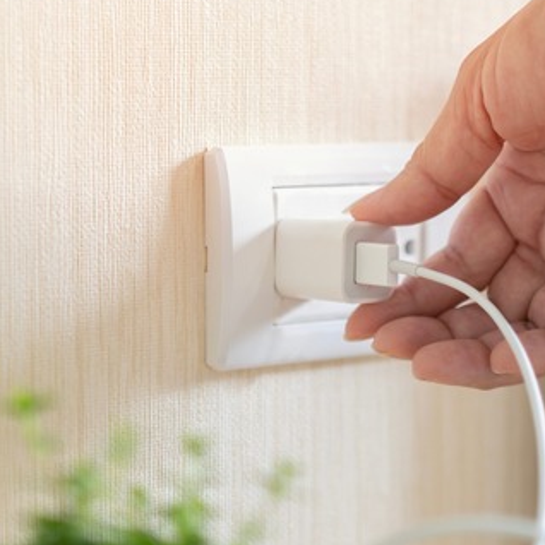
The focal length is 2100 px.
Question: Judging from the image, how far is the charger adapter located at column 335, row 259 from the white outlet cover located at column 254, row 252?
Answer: approximately 37 millimeters

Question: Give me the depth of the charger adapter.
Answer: approximately 758 millimeters

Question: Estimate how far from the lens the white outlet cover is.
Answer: approximately 779 millimeters

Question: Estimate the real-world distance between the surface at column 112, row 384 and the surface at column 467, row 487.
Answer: approximately 178 millimeters

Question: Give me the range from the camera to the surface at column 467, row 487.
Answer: approximately 869 millimeters

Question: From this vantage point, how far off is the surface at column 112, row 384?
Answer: approximately 762 millimeters

